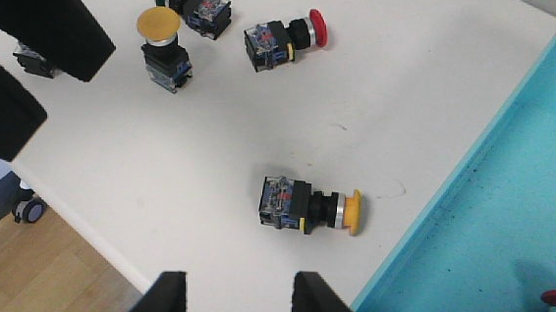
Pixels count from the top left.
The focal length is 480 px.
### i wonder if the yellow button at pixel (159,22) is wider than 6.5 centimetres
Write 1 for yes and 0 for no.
0

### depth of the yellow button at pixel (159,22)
It's roughly 42 centimetres from the lens.

